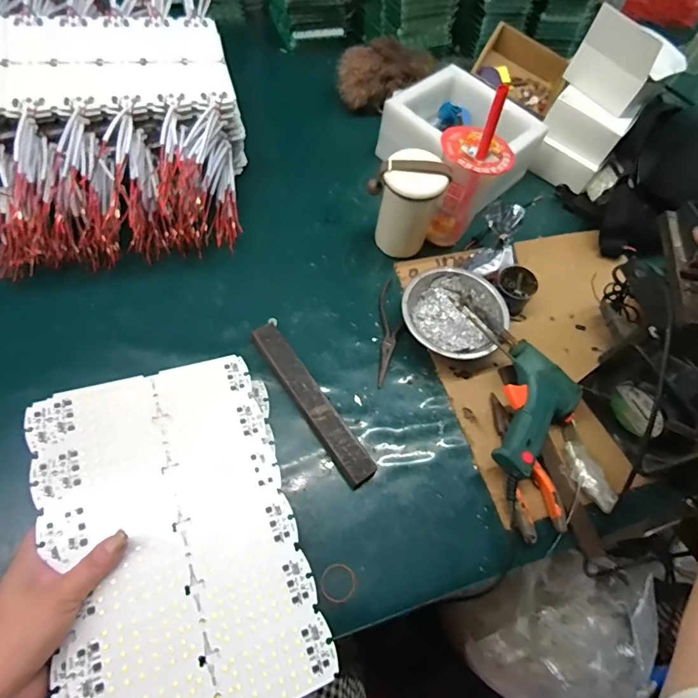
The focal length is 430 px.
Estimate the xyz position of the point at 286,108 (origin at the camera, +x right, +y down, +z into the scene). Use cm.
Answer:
(-11.3, -43.3, 78.3)

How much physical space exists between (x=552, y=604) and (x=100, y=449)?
0.63 m

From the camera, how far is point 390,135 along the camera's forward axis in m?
0.65

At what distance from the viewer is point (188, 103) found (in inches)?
20.49

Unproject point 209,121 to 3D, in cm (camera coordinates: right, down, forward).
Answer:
(-16.5, -26.9, 51.6)

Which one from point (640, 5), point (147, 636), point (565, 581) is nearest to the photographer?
point (147, 636)

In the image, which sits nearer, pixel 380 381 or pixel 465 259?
pixel 380 381

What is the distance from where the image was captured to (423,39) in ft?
2.45

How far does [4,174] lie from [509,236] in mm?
600

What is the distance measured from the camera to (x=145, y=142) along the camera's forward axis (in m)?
0.54

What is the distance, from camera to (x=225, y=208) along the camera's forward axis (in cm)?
58.2

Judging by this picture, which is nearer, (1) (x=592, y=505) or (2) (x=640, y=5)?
(1) (x=592, y=505)

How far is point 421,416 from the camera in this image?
0.50 metres

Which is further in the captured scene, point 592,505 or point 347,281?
point 347,281

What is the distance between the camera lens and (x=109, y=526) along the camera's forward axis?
1.160ft

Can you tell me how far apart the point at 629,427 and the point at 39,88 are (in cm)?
76.2

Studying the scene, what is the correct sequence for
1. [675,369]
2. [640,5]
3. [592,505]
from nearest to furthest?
[675,369] < [592,505] < [640,5]

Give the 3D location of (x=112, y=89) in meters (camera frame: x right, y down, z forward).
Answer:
(-0.281, -0.309, 0.517)

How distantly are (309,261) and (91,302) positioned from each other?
268mm

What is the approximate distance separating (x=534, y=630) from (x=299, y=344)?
50.4 cm

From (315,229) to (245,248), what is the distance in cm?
10.3

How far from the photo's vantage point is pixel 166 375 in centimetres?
43.3

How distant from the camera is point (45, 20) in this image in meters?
0.55
